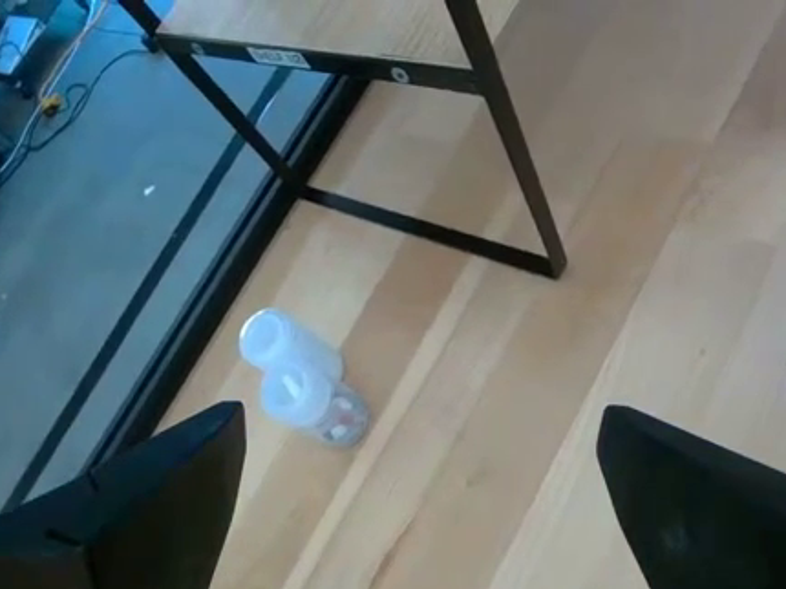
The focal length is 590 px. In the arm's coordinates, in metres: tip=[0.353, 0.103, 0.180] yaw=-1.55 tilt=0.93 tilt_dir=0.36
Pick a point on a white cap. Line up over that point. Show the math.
White cap: at (297, 390)
Going straight down, the gripper lands at: (566, 569)
Gap right in the image ≈ -0.109 m
Gap up in the image ≈ 0.082 m
Image right, in the arm's axes = (cos(yaw), sin(yaw)) = (cos(-1.55), sin(-1.55)) = (0.021, -1.000)
Image up, in the arm's axes = (-sin(yaw), cos(yaw)) = (1.000, 0.021)
Move = gap right × image right + gap up × image up = -0.109 × (0.021, -1.000) + 0.082 × (1.000, 0.021) = (0.080, 0.111) m
New position = tip + move = (0.353, 0.103) + (0.080, 0.111) = (0.433, 0.214) m
Distance to move = √(0.080² + 0.111²) = 0.137 m
Lined up before moving (within 0.02 m)? 0.137 ≥ 0.02, so no
